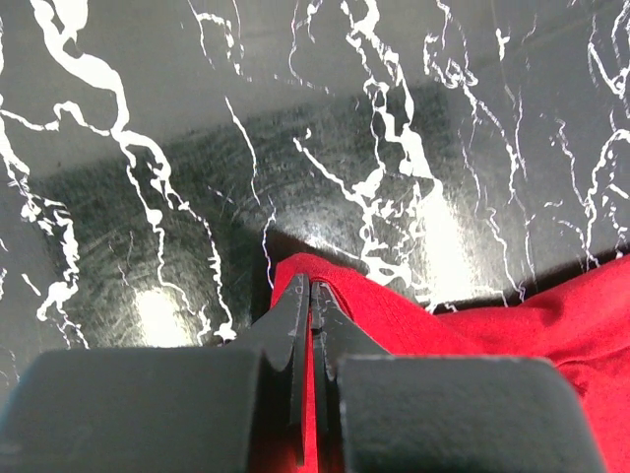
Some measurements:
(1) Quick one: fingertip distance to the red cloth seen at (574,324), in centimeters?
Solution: 17.7
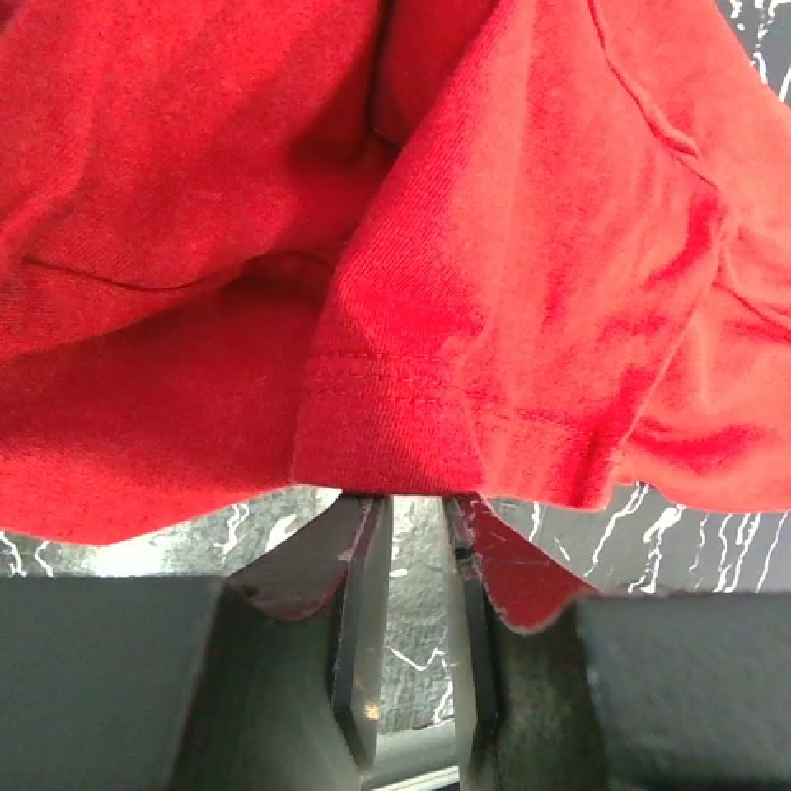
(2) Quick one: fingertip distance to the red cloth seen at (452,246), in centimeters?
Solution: 5.4
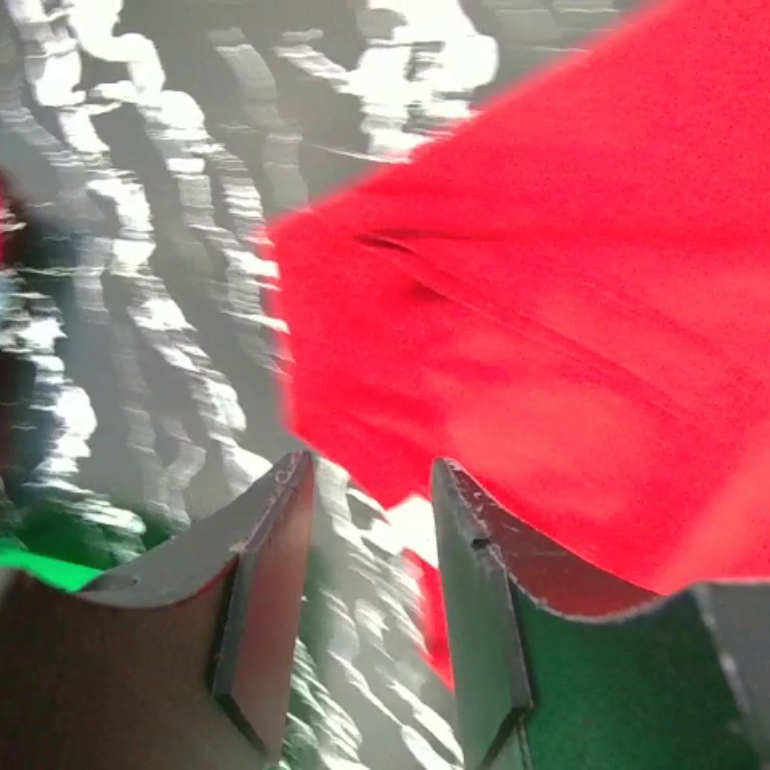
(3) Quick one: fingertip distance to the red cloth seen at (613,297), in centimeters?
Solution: 15.9
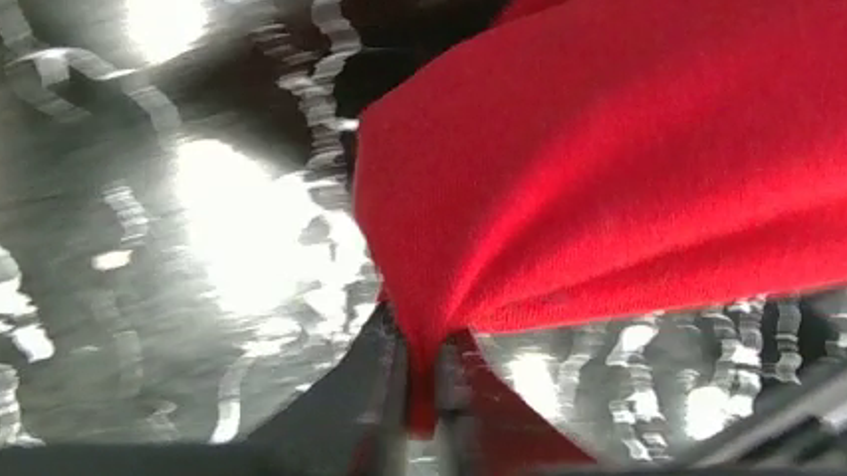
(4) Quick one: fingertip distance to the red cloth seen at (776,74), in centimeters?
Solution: 8.7
